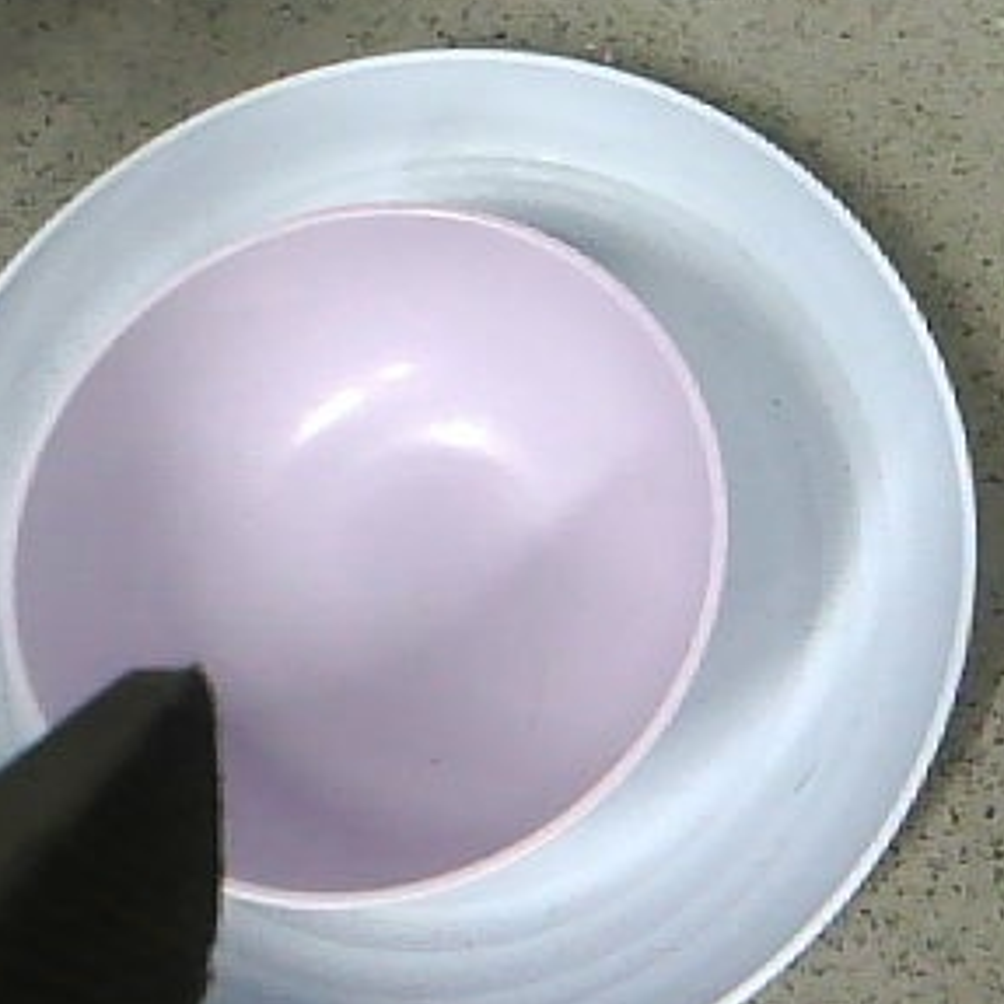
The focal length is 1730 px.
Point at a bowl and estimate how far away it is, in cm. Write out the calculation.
Pixel: (386, 467)
Opposite edges: (135, 317), (625, 771)
Size in pixels = √((625 − 135)² + (771 − 317)²) = 668 px
Real size ≈ 13.3 cm
Distance = focal length × real size / size in pixels = 1730 × 13.3 / 668 = 34.4 cm
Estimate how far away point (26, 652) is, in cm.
31.3
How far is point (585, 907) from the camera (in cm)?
34.1
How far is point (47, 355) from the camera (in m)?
0.386
